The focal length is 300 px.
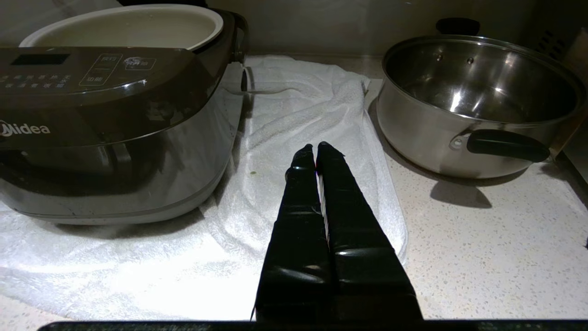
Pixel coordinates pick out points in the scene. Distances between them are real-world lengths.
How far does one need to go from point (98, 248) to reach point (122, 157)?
15.2 cm

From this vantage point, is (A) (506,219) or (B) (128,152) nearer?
(B) (128,152)

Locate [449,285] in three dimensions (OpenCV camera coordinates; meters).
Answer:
(0.163, 0.122, 0.312)

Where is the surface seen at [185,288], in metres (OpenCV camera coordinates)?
(-0.112, 0.122, 0.303)

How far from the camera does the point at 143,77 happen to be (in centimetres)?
22.8

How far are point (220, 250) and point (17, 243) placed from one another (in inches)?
9.15

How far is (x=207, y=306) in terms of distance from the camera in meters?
0.29

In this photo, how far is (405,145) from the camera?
0.40m

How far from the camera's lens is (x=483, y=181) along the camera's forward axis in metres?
0.41

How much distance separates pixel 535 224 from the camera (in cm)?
36.0

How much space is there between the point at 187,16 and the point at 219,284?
391 millimetres

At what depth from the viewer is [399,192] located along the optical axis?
394 millimetres

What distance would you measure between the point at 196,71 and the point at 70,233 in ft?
0.83

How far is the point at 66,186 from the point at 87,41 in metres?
0.26

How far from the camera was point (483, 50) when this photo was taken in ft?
1.51

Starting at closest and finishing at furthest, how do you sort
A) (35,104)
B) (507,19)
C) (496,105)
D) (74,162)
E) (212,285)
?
(35,104), (74,162), (212,285), (496,105), (507,19)

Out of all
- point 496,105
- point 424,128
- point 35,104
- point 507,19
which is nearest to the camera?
point 35,104

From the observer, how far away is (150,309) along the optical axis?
29.0 centimetres

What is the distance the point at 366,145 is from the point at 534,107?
0.24 m

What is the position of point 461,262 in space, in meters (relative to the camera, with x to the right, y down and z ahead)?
(0.185, 0.104, 0.329)

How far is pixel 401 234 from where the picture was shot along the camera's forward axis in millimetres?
347

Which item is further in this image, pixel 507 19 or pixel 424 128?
pixel 507 19

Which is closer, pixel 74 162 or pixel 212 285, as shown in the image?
pixel 74 162
